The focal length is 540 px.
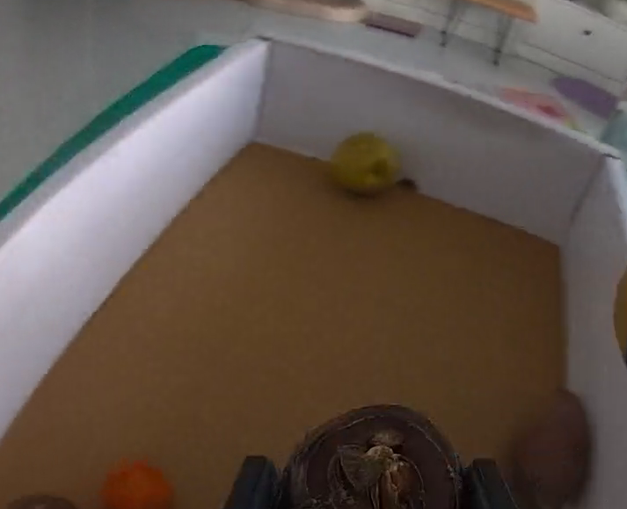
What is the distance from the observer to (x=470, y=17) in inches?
101.90

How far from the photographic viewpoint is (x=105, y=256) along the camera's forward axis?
0.303 m

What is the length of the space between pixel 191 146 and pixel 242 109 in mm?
83

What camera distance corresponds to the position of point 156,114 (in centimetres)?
30.6

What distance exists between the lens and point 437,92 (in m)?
0.407

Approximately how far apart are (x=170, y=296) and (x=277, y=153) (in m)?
0.190

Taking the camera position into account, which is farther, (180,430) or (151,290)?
(151,290)

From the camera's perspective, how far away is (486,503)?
91 millimetres

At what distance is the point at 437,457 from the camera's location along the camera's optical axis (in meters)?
0.106

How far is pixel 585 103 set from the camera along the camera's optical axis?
2.351 metres

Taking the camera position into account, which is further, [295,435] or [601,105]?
[601,105]

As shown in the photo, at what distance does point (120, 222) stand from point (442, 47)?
8.299ft

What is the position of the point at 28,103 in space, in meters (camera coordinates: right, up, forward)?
(-1.023, 0.569, 1.711)

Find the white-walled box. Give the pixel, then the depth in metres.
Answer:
(22,243), 0.221 metres

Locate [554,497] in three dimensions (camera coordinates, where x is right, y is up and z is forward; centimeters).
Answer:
(12.2, -12.1, 23.5)

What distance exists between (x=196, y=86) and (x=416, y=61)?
2.115m

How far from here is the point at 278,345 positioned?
0.313m

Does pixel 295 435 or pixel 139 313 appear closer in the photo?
pixel 295 435
